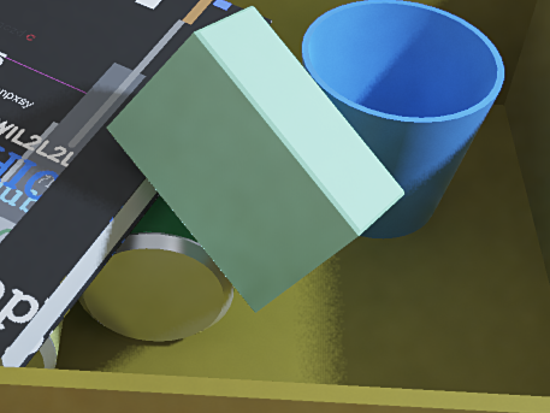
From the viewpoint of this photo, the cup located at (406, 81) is 0.55m away.
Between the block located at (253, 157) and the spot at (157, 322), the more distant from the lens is the spot at (157, 322).
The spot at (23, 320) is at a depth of 0.36m.
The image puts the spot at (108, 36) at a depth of 0.46m.
